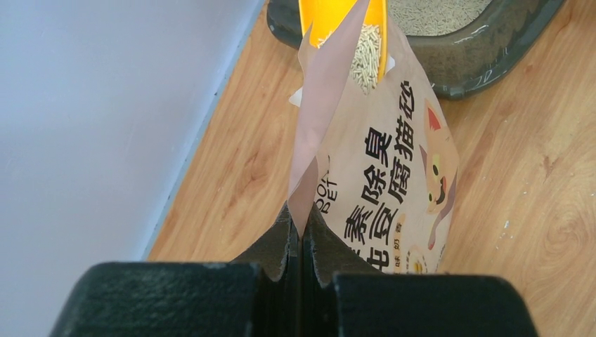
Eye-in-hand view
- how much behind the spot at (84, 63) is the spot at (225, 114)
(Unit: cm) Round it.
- 13cm
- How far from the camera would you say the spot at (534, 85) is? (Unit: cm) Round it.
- 33cm
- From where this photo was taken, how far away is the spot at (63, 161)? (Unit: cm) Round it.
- 45cm
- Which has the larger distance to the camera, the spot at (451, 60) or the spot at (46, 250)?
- the spot at (46, 250)
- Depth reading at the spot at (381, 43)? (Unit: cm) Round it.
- 18cm
